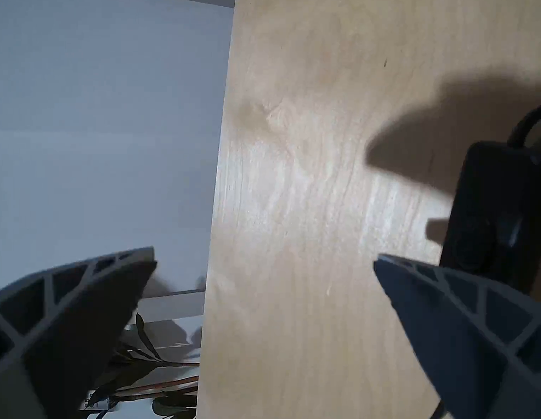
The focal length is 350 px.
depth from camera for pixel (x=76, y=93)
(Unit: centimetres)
108.9 cm.

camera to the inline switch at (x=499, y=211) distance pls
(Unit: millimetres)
92 mm.

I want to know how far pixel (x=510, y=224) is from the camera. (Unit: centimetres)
8.9 cm.

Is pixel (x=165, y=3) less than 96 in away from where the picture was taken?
Yes.

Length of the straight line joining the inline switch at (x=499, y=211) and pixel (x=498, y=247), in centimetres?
1.0 cm.

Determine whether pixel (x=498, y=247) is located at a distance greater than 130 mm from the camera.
No.

